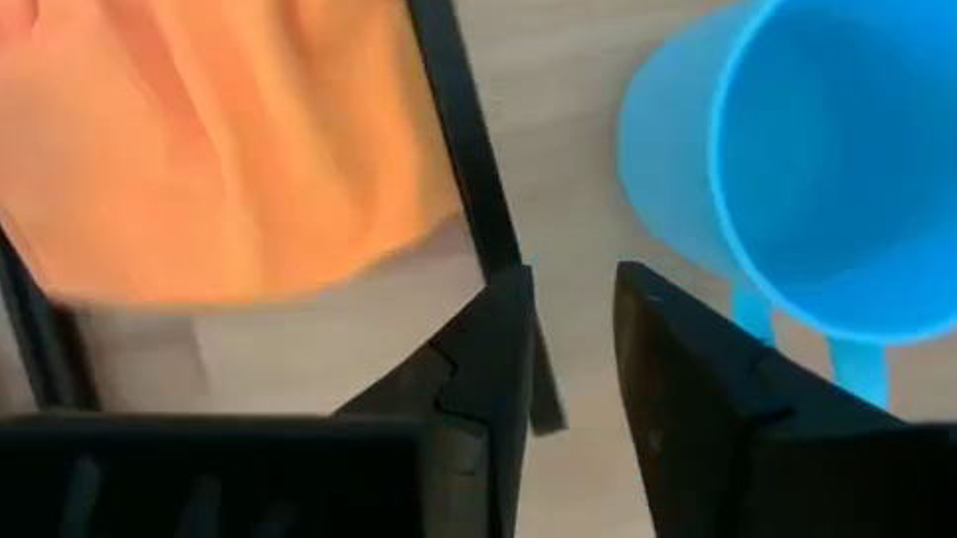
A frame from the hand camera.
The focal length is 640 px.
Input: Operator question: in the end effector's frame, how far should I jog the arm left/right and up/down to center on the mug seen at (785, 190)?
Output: Move 87 mm right and 23 mm down.
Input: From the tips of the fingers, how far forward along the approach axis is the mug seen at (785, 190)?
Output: 117 mm from the fingertips.
